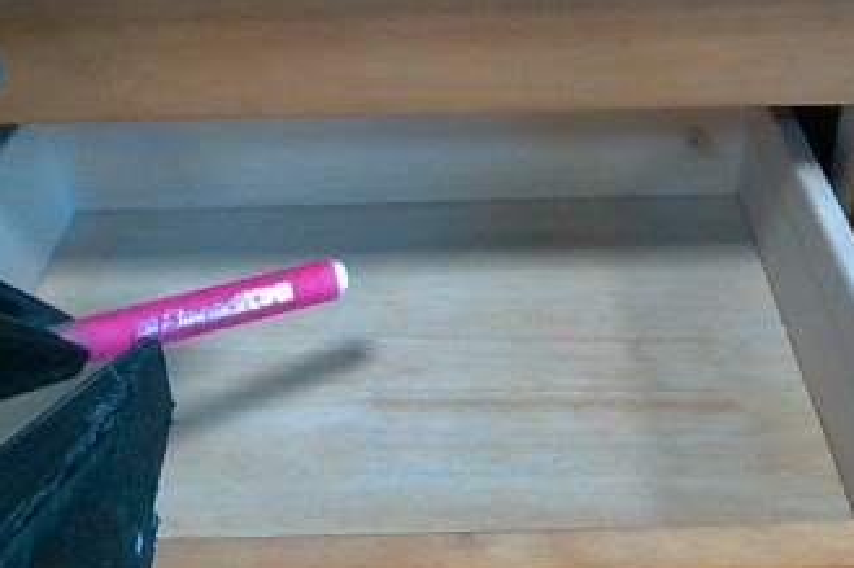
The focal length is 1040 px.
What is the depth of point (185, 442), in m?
0.391
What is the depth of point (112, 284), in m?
0.465
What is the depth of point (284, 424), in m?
0.399
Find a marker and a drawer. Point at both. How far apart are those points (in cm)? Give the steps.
Marker: at (208, 312), depth ≈ 35.1 cm
Drawer: at (442, 551), depth ≈ 23.1 cm
Gap in the image plane ≈ 9.1 cm
Depth gap = 35.1 − 23.1 = 12.0 cm
Distance = √(gap in the image plane² + depth gap²) = √(9.1² + 12.0²) = 15.1 cm
